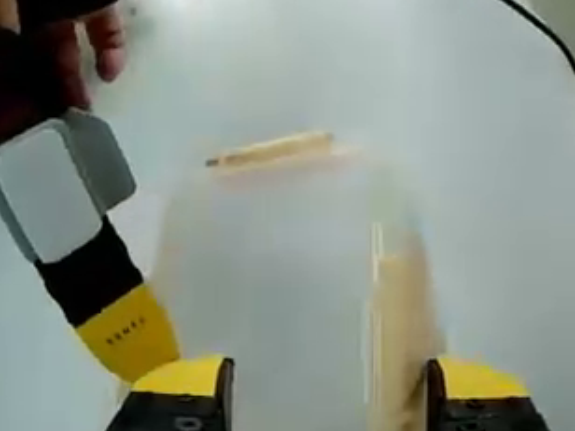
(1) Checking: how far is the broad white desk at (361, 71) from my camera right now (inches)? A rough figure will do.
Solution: Around 11 in
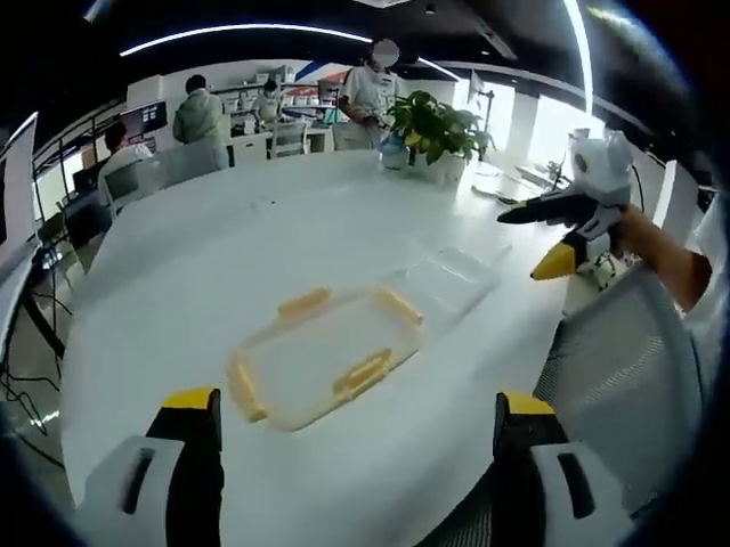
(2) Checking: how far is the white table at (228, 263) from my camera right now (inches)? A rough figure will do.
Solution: Around 13 in
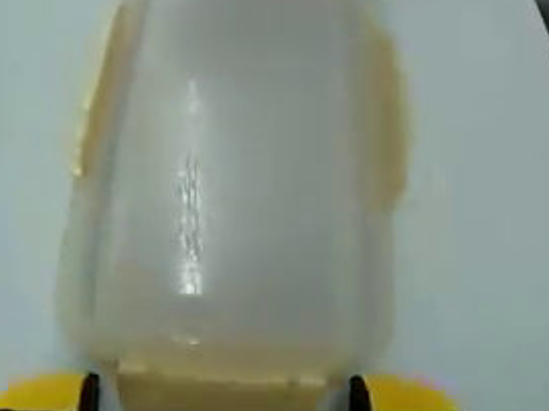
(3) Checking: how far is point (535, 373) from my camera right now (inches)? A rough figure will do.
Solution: Around 6 in
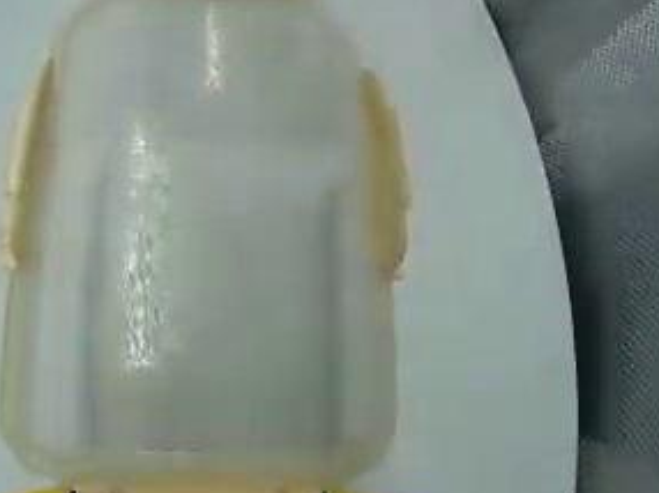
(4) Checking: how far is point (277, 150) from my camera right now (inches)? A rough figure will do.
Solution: Around 8 in
